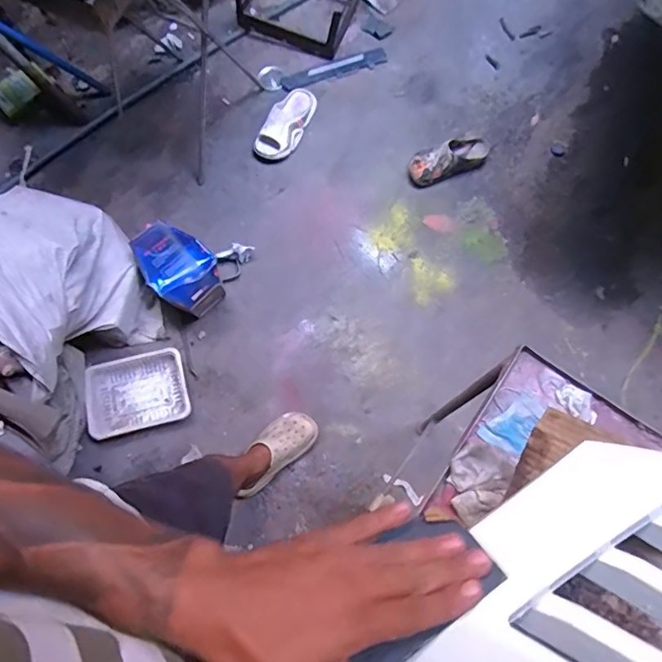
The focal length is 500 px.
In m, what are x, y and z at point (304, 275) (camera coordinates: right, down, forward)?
(-0.077, -0.163, 1.467)

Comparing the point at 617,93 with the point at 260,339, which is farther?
the point at 617,93

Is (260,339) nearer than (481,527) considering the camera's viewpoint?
No

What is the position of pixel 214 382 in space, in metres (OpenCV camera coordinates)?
(-0.317, 0.141, 1.374)

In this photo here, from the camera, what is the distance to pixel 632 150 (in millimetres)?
1637

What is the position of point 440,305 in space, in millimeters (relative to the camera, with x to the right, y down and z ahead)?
(308, -73, 1426)

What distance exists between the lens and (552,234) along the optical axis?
1.56 m

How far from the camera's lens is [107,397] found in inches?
52.41

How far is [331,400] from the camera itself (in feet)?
4.41

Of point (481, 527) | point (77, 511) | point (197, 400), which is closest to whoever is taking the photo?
point (77, 511)

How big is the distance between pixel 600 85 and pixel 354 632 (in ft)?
6.42

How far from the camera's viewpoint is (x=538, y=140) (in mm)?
1625

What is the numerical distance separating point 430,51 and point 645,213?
88.1 cm

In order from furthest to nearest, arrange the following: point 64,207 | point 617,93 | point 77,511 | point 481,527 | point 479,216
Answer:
point 617,93 → point 479,216 → point 64,207 → point 481,527 → point 77,511

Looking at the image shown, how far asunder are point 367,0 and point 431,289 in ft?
3.51

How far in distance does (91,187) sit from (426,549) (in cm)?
147.3

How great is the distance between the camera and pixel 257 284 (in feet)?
4.76

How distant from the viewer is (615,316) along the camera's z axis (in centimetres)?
144.3

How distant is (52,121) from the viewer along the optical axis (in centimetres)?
163.9

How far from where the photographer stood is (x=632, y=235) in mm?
1561

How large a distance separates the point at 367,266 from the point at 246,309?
37.1cm

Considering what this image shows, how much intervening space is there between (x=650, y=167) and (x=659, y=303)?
1.582 ft
